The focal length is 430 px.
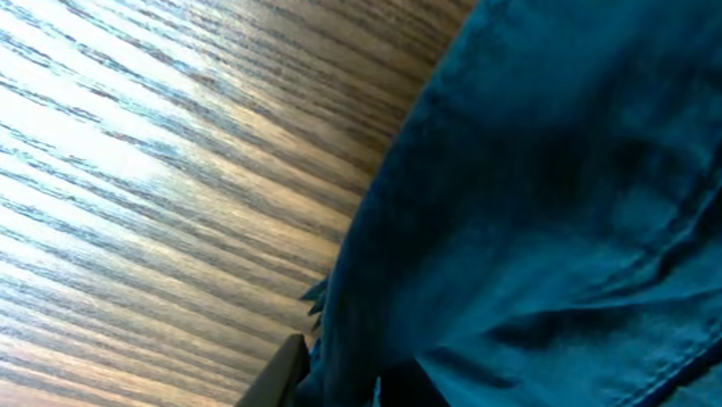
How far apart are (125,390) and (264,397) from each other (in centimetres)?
7.3

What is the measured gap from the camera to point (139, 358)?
10.8cm

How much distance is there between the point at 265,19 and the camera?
68mm

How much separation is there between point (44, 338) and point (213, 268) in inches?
1.92

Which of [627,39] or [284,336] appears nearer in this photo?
[627,39]

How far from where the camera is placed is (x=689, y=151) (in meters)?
0.09

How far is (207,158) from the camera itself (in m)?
0.08

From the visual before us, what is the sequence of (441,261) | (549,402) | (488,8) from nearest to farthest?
(488,8), (441,261), (549,402)

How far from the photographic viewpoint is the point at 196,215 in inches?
3.39

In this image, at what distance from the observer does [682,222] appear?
3.66 inches

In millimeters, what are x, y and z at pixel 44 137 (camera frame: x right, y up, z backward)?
(-56, 12, -74)

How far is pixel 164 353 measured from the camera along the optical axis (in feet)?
0.35

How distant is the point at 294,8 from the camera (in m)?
0.07

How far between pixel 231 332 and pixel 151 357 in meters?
0.02

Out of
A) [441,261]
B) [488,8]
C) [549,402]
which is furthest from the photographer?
[549,402]

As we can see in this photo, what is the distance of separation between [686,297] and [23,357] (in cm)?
16.7

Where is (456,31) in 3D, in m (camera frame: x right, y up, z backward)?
(0.016, 0.028, -0.071)

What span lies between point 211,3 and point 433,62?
1.46 inches

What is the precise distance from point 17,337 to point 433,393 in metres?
0.10

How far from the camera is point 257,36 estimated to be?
0.226ft

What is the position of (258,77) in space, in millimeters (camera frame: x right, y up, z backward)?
(-17, 21, -72)

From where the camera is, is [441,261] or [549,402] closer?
[441,261]

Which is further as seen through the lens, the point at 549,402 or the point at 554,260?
the point at 549,402
